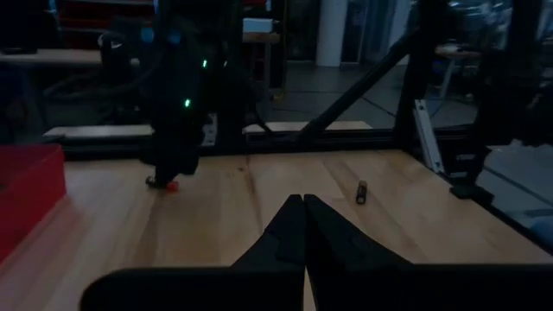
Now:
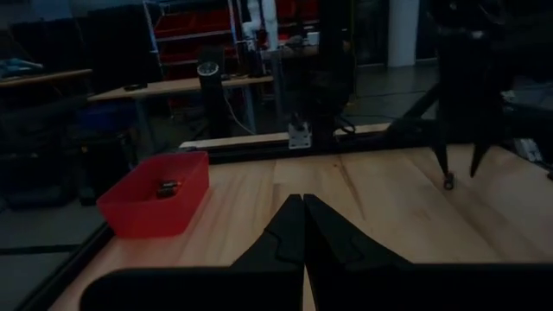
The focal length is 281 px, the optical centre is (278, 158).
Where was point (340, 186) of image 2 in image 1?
[242, 195]
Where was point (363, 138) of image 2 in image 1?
[276, 138]
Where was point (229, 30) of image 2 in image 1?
[151, 2]
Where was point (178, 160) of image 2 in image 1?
[18, 154]
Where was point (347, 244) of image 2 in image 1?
on the gripper
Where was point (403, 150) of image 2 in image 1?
[317, 154]
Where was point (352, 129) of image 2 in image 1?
[266, 126]
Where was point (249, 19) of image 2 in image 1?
out of view
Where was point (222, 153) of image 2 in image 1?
[100, 146]
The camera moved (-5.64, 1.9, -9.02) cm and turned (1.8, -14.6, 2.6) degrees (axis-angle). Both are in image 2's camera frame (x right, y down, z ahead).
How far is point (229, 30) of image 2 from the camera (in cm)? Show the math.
Same point in image 1: (151, 2)
Lens distortion: small
With the camera's turn undone = (151, 2) rotated by (-1.8, 14.6, -2.6) degrees = (225, 29)
Shift in x = 225 - 229 = -4 px, too small to triangulate
Depth by eye ≈ 355.4 cm
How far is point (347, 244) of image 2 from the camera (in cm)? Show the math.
Same point in image 1: it moves with the camera, so can't triangulate
Depth by eye ≈ 6.6 cm
